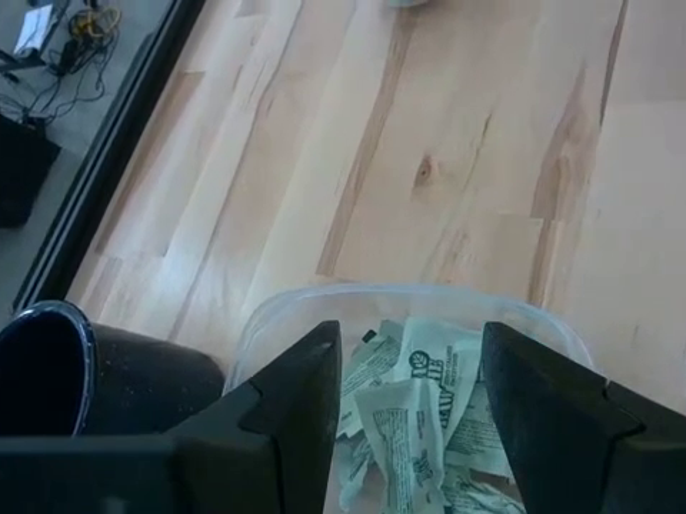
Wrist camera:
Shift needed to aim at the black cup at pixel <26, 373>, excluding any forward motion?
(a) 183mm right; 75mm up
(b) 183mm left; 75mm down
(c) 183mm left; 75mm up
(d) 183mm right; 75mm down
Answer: b
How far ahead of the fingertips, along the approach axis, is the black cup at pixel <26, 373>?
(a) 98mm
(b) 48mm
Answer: a
